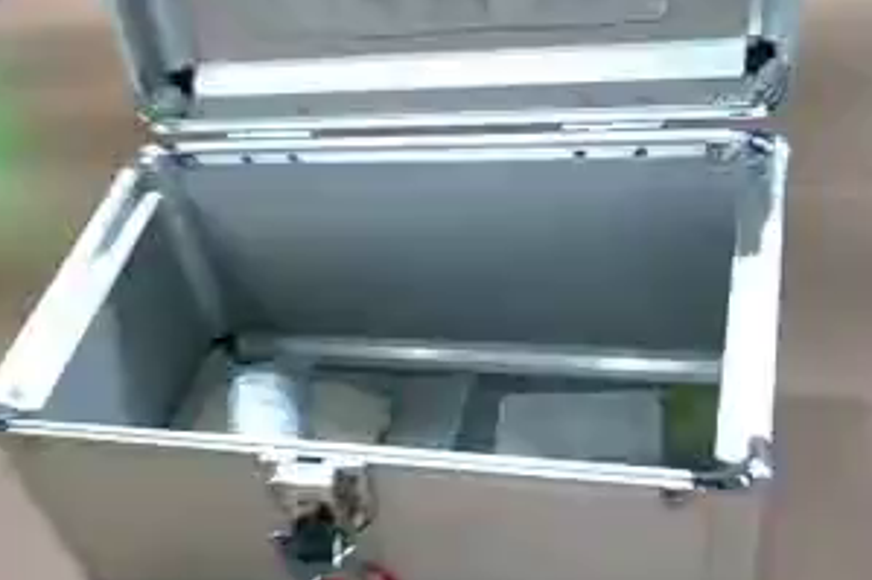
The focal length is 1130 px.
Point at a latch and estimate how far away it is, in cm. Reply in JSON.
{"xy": [322, 496], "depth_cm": 34.0}
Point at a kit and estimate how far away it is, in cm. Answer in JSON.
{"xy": [395, 359], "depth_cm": 51.4}
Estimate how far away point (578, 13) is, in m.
0.412
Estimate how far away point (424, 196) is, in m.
0.448
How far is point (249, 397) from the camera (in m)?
0.462
